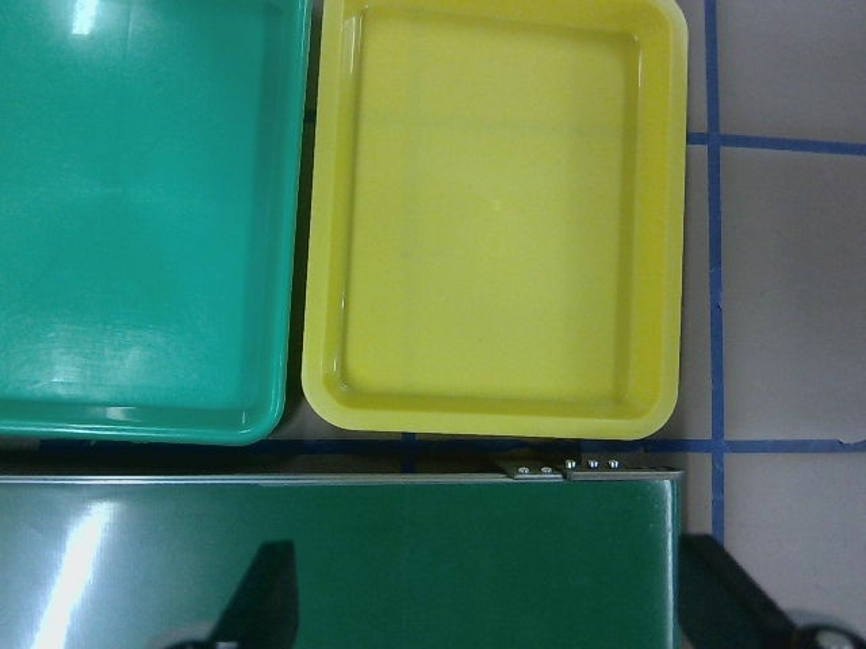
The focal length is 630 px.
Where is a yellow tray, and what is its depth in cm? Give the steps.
Pixel: (494, 283)
Edges: (312, 210), (680, 220)
Span in the image = √((680 − 312)² + (220 − 210)²) = 368 px
Actual span ≈ 26.1 cm
Distance = focal length × actual span ÷ span in the image = 630 × 26.1 ÷ 368 = 44.7 cm
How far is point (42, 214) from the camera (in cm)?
42.6
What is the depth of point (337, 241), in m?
0.438
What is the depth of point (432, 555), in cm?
38.4
